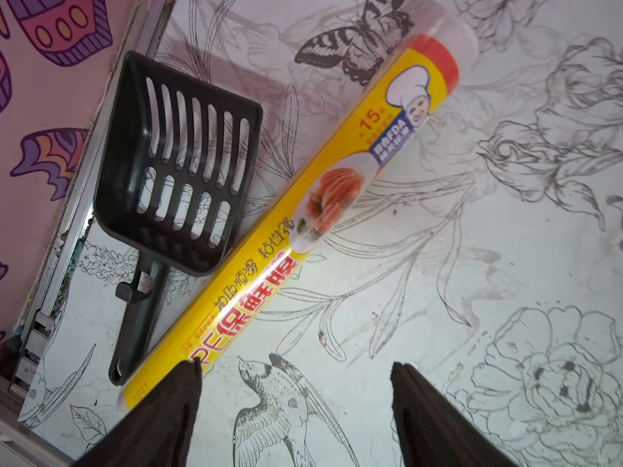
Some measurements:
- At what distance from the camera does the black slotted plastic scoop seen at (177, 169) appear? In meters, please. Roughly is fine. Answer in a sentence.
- It's 0.19 m away.
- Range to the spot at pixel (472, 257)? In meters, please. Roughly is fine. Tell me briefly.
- Somewhere near 0.19 m.
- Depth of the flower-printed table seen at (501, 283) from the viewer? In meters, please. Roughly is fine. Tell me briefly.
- Depth: 0.19 m.
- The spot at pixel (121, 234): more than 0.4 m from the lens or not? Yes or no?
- no
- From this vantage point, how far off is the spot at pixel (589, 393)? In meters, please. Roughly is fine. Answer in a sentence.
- The spot at pixel (589, 393) sits about 0.19 m away.
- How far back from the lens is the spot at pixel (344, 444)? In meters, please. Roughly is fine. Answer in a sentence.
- The depth is 0.21 m.
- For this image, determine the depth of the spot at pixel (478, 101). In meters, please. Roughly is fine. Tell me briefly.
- 0.18 m from the camera.
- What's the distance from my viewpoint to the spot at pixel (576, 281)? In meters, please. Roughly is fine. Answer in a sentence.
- That's 0.18 m.
